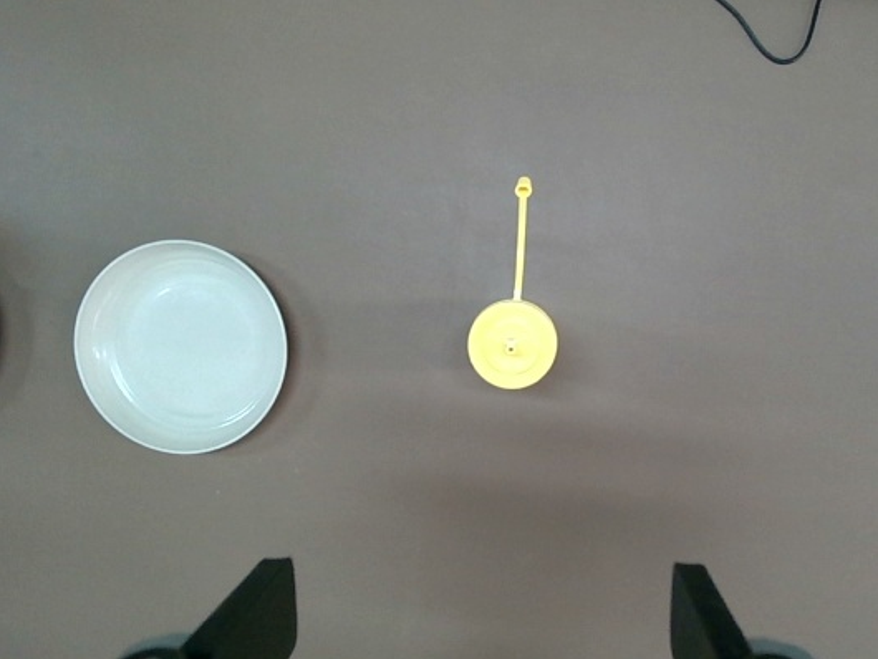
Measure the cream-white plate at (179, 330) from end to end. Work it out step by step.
Real span ≈ 19.7 cm
Edges: (181, 240), (181, 452)
Apparent span = 452 - 240 = 212 px
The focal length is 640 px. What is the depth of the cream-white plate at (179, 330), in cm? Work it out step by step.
Distance = focal length × real span / apparent span = 640 × 19.7 / 212 = 59.5 cm
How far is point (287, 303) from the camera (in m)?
0.606
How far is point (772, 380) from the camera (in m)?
0.608
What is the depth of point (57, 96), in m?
0.594
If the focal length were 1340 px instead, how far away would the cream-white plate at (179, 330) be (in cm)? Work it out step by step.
Distance = focal length × real span / apparent span = 1340 × 19.7 / 212 = 124.5 cm
